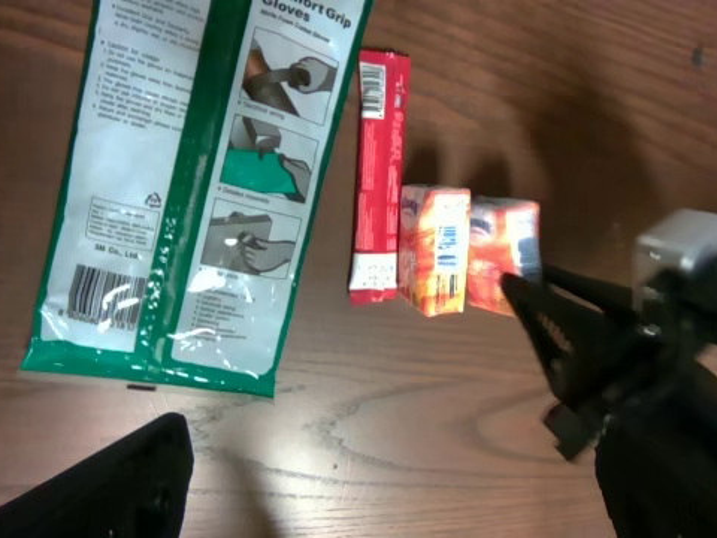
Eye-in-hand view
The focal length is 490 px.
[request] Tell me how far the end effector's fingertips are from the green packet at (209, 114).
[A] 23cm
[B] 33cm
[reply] A
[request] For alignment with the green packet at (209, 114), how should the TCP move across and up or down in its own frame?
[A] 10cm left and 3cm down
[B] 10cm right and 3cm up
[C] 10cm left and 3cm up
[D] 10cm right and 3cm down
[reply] C
